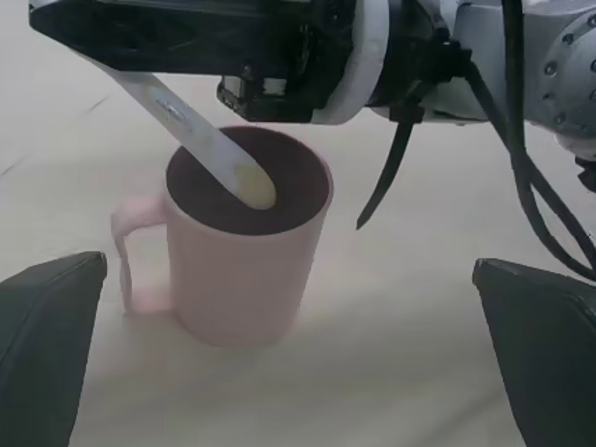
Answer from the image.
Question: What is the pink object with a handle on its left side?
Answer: It is a pink mug.

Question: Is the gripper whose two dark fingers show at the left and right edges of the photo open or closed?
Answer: It is open.

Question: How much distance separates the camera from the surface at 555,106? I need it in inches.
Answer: around 9.2 inches

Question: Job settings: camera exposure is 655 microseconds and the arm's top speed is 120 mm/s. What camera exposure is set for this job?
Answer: 655 microseconds

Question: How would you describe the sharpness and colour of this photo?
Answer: The photo is a little soft, with muted, washed-out colours.

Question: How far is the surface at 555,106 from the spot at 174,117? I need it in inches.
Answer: around 6.1 inches

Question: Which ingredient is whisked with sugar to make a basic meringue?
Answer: Egg whites

